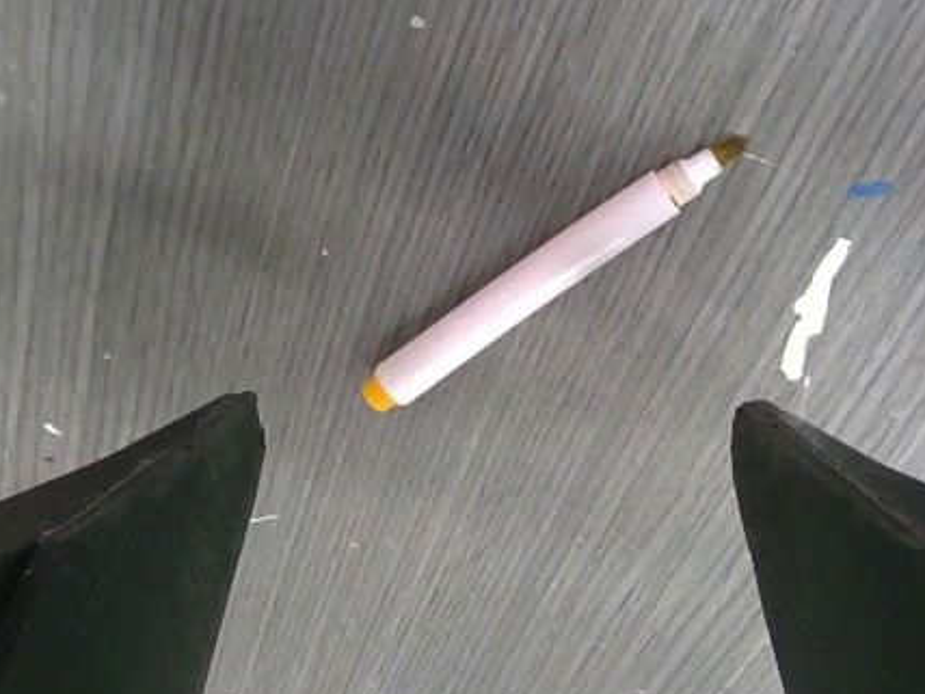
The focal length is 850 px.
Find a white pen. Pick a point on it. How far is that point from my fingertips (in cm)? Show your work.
Where the fingertips would meet: pixel (494, 418), depth ≈ 14.9 cm
White pen: pixel (660, 193), depth ≈ 15.0 cm
Forward = object depth − fingertip depth = 15.0 − 14.9 = 0.1 cm
Right of the fingertips ≈ 2.9 cm
Down from the fingertips ≈ -4.0 cm
Straight-line distance = √(forward² + right² + down²) = √(0.1² + 2.9² + (-4.0)²) = 4.9 cm
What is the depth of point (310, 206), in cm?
16.2
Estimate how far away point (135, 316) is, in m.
0.176
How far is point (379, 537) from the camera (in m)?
0.199
